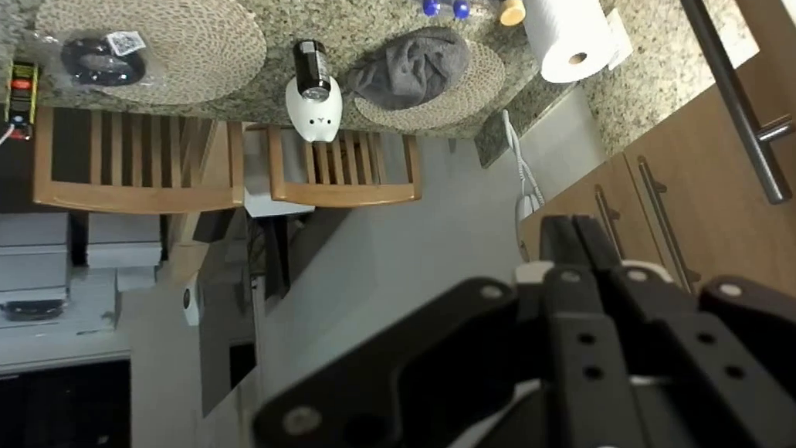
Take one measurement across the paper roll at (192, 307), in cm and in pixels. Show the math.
Real size ~ 27.3 cm
Edge pixels: (192, 279), (192, 325)
Size in pixels = 325 - 279 = 46 px
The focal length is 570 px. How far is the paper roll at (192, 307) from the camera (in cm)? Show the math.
Distance from the camera = focal length * real size / size in pixels = 570 * 27.3 / 46 = 338.3 cm
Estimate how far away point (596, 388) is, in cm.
8.5
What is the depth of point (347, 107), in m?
1.384
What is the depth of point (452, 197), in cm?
180.8
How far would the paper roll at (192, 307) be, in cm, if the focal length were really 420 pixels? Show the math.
Distance from the camera = focal length * real size / size in pixels = 420 * 27.3 / 46 = 249.3 cm
